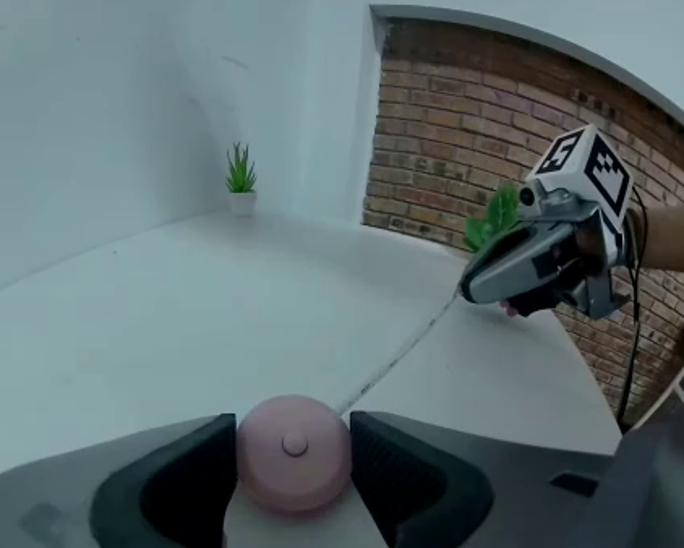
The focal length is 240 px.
Tell me the distance from the camera to the surface at 303,380. (Unit: centimetres) Answer: 13.7
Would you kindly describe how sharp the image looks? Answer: Somewhat soft and slightly blurry
For my depth test, please say which of the surface at 346,398 and the small round pink tape measure near 295,454 is the farther object. Answer: surface at 346,398
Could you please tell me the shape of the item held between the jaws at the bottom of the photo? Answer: Round, like a disc
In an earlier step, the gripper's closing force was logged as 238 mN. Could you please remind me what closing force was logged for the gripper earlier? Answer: 238 mN
Say which is nearer to the lens: the surface at 287,114 or the surface at 336,472. Answer: surface at 336,472
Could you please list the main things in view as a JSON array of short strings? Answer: ["pink round object", "gripper jaws", "white table", "second hand-held gripper", "cube with black-and-white markers", "green plant in a white pot", "green leaves", "brick wall", "white wall", "black cable"]
